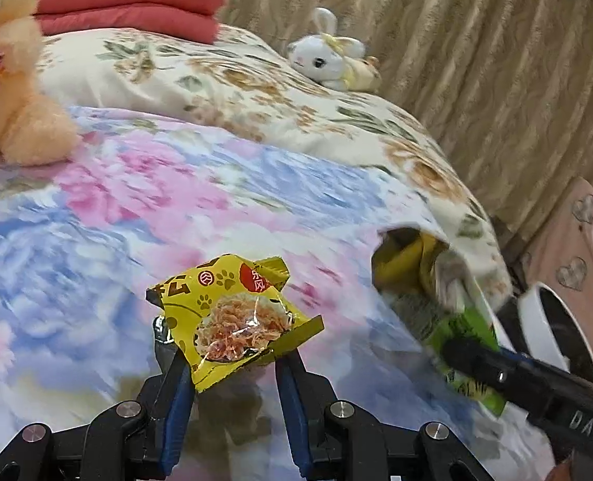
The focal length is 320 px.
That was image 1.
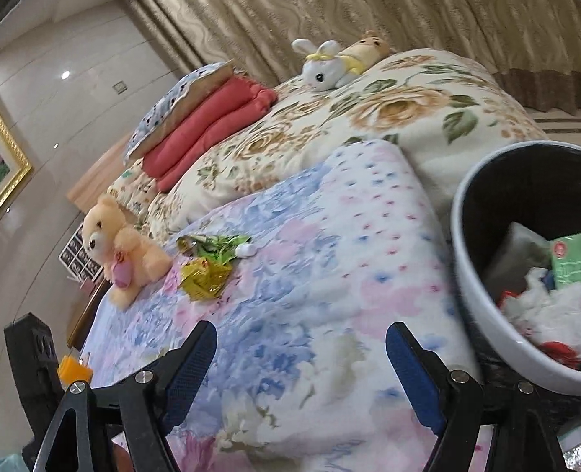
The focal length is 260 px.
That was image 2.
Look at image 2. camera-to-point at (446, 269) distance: 17.0 cm.
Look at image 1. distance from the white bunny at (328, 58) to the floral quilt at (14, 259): 75.4 cm.
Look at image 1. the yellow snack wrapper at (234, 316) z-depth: 10.3 cm.
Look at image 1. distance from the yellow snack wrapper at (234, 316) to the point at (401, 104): 156.0 cm.
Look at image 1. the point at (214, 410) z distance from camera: 12.1 cm.
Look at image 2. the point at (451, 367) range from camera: 11.4 cm.
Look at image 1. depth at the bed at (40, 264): 13.4 cm.
